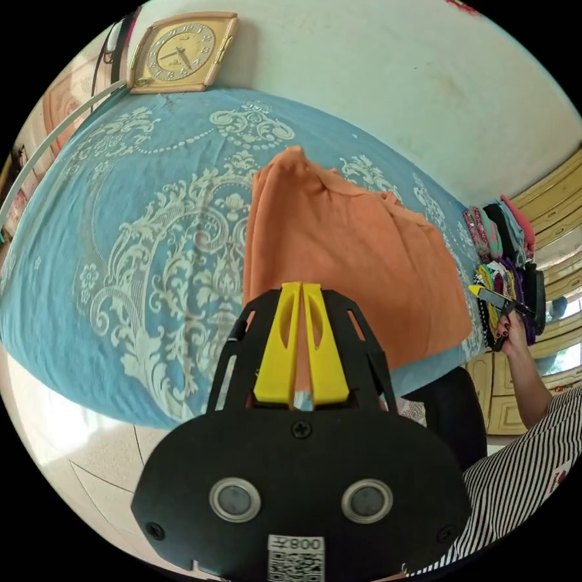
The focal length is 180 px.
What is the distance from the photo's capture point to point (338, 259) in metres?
0.370

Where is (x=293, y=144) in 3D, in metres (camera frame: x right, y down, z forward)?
(0.003, -0.517, 0.529)

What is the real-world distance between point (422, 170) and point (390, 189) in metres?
0.842

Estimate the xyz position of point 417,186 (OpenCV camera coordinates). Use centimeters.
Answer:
(73.0, -61.7, 81.3)

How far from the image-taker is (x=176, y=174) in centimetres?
35.8

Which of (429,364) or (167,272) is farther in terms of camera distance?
(429,364)

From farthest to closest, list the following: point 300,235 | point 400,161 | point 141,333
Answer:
point 400,161
point 300,235
point 141,333

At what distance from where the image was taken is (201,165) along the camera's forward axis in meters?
0.388

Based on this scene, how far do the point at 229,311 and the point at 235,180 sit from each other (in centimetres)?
33.3

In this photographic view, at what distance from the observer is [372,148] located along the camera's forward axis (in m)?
0.749

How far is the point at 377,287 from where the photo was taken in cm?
37.0

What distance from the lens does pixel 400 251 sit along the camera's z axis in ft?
1.370

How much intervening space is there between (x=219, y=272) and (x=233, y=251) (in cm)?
5.2

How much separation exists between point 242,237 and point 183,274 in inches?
5.64

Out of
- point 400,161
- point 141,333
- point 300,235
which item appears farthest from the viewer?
point 400,161

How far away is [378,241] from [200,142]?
0.597m

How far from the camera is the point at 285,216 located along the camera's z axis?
0.356 meters

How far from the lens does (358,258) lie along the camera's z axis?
38.9 cm

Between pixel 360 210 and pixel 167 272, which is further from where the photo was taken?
pixel 360 210

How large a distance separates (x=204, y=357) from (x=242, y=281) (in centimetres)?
15.5

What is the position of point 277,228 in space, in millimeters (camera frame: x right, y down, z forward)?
(-27, -118, 339)

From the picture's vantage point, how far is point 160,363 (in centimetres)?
24.7

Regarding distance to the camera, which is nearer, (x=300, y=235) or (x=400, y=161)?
(x=300, y=235)
